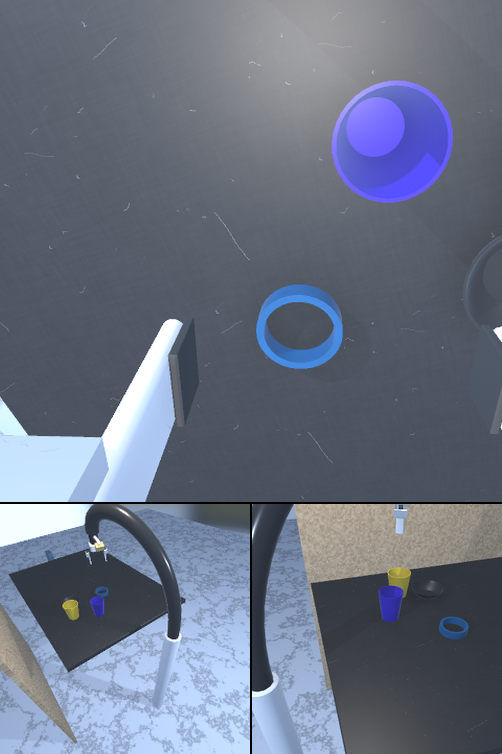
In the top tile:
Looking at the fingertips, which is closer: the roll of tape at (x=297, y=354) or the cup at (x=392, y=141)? the cup
